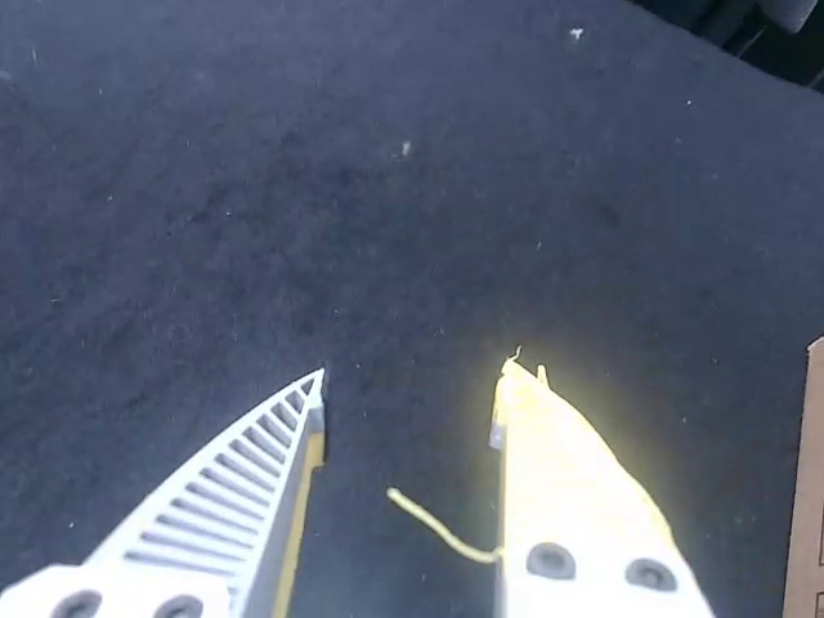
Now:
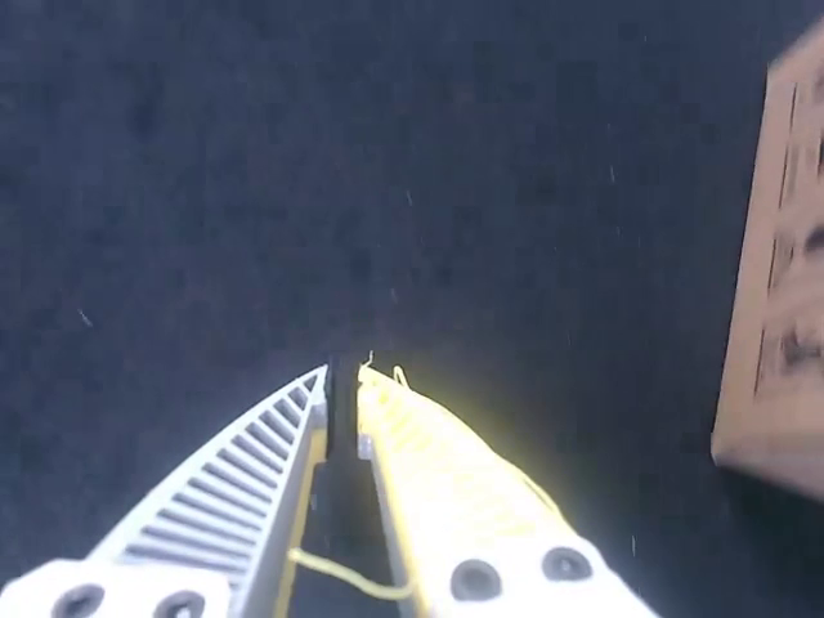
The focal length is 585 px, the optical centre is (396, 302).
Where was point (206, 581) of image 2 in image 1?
on the gripper
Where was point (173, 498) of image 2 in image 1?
on the gripper
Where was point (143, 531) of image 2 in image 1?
on the gripper
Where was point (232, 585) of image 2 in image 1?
on the gripper
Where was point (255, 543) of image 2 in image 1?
on the gripper
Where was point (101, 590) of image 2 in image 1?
on the gripper
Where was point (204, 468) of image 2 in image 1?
on the gripper
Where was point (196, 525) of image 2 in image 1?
on the gripper
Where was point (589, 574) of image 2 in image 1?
on the gripper
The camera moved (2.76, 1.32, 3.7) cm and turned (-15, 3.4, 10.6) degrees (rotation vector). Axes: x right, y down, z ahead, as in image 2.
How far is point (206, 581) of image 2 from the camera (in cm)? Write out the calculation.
In image 1: it moves with the camera, so can't triangulate
Depth ≈ 7.3 cm
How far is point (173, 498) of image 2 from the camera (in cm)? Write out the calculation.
In image 1: it moves with the camera, so can't triangulate
Depth ≈ 9.2 cm
